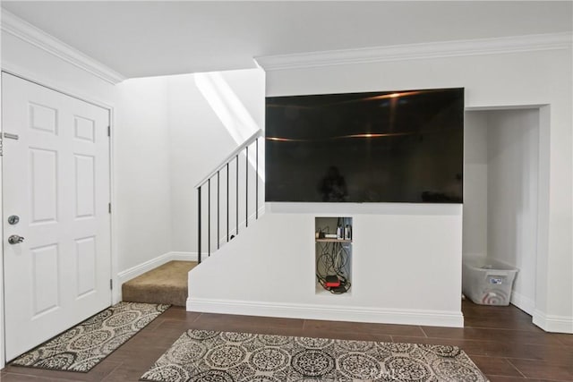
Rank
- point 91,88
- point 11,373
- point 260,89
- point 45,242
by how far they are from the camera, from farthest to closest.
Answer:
1. point 260,89
2. point 91,88
3. point 45,242
4. point 11,373

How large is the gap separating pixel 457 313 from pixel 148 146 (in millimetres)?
3858

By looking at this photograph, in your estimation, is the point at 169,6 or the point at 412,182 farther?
the point at 412,182

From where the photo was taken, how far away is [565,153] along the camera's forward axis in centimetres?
251

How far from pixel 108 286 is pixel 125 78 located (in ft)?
7.41

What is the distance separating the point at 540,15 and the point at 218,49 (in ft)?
8.30

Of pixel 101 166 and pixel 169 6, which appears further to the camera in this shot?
pixel 101 166

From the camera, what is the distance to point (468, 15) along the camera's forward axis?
212cm

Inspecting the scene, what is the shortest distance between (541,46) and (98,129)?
4136 mm

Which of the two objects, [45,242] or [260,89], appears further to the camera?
[260,89]

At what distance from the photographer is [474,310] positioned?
2998 millimetres

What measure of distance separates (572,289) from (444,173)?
147 centimetres

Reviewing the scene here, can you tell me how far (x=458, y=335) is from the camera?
8.11 feet

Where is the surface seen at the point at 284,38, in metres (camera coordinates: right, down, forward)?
(-0.02, -1.29, 2.44)

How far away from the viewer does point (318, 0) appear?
76.9 inches

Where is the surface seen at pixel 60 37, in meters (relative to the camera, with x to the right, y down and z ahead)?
(-1.86, -1.27, 2.38)

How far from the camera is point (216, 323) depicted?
2.72m

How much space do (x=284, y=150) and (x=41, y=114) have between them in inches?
79.3

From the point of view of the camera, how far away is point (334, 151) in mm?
2732

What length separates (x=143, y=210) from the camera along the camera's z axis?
3.59 metres

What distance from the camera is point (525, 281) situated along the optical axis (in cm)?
295

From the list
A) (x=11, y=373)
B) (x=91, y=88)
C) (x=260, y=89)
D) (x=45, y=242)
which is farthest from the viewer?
(x=260, y=89)

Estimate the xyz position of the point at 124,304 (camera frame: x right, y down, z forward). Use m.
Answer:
(-1.74, 1.22, 3.11)
